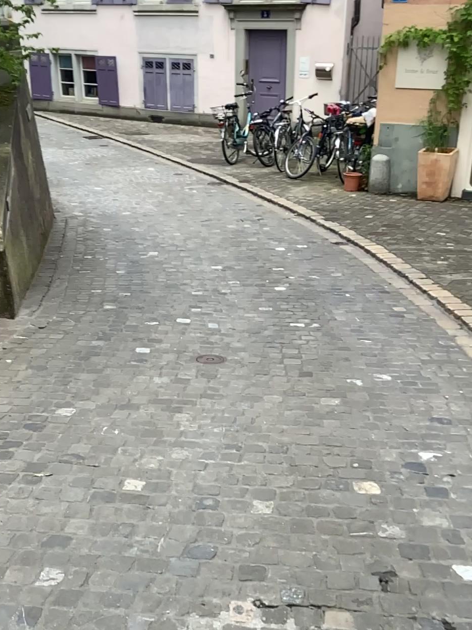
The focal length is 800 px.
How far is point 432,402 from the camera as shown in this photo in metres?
3.98

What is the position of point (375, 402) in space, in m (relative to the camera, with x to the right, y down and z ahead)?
(0.69, 0.44, 3.97)

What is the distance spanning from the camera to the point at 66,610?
229cm

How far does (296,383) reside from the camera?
4223 mm

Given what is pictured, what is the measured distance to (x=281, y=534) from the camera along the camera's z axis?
274 centimetres

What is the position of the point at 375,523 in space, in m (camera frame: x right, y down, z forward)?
(0.50, 0.75, 2.83)

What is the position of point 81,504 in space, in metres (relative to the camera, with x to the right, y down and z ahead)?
(-0.57, 0.71, 2.90)

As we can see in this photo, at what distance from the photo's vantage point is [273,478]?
316 centimetres

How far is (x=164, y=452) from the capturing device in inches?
133

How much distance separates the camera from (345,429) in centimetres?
365

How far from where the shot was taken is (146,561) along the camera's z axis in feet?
8.39

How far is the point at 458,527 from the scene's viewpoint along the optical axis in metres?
2.81
